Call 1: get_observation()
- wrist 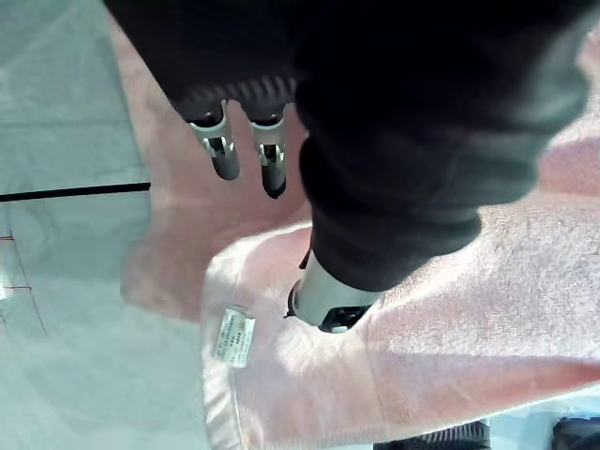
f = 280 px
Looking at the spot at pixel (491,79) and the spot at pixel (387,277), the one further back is the spot at pixel (387,277).
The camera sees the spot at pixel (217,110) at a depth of 12cm.
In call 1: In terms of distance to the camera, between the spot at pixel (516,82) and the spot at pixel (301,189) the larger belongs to the spot at pixel (301,189).
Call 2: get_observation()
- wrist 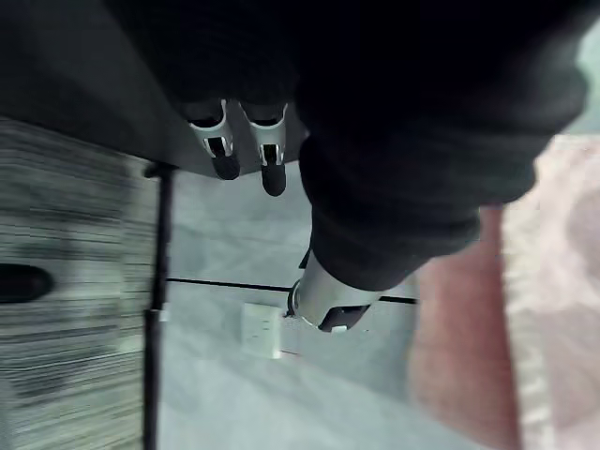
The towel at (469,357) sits 30cm from the camera.
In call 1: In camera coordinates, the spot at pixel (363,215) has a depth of 6cm.
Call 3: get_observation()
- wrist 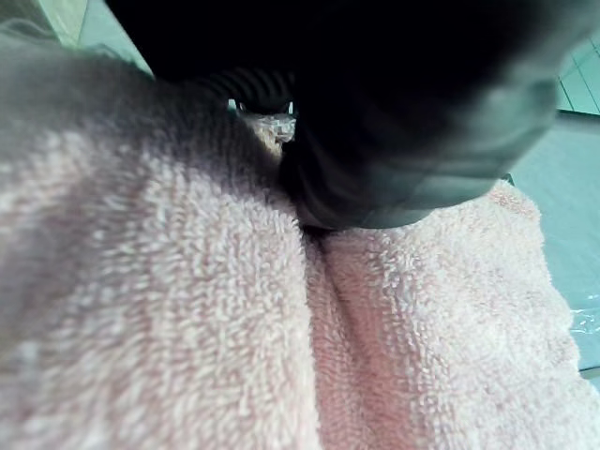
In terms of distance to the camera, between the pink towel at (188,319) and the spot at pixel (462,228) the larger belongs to the spot at pixel (462,228).
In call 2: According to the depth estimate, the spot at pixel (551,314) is 24cm from the camera.
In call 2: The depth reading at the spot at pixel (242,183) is 57cm.
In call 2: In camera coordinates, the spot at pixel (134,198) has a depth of 69cm.
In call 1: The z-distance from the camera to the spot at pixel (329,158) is 6cm.
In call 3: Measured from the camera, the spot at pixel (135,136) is 7cm away.
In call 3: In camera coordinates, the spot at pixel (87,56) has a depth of 7cm.
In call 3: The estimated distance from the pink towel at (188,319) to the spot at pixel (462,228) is 9cm.
